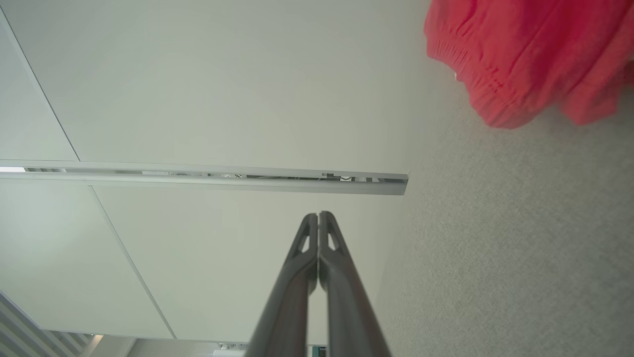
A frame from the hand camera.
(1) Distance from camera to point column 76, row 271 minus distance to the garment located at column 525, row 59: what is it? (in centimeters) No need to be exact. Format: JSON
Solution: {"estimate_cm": 70}
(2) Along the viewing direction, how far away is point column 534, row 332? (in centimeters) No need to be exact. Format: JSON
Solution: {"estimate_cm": 14}
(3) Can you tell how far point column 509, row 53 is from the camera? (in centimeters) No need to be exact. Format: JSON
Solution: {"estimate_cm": 12}
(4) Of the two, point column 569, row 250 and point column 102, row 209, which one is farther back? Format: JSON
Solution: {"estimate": "point column 102, row 209"}
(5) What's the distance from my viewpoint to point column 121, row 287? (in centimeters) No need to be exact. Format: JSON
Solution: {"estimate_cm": 84}
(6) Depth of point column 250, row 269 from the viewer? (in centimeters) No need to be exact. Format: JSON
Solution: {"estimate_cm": 78}
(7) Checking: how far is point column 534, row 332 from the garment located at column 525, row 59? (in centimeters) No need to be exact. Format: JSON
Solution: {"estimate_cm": 16}
